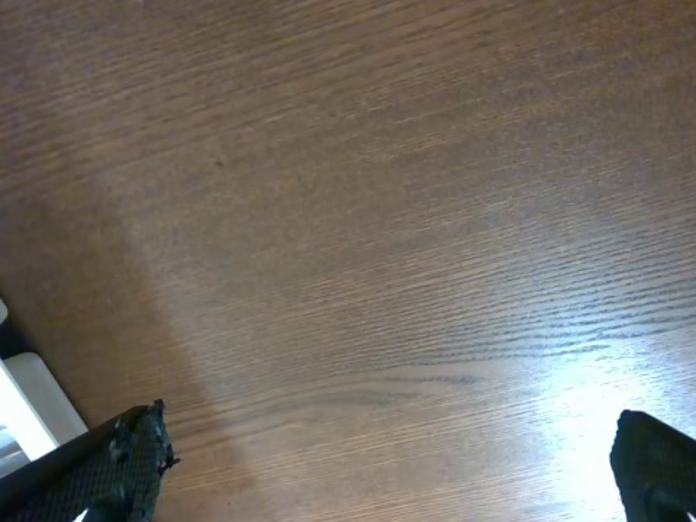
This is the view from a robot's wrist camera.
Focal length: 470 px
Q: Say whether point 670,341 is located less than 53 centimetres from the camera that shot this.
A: Yes.
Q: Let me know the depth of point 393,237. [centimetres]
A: 24.6 centimetres.
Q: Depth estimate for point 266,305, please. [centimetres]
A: 26.5 centimetres.
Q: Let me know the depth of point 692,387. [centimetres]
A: 25.5 centimetres.
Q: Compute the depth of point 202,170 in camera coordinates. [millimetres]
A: 246 millimetres.
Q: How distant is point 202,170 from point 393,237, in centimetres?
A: 10.4 centimetres.
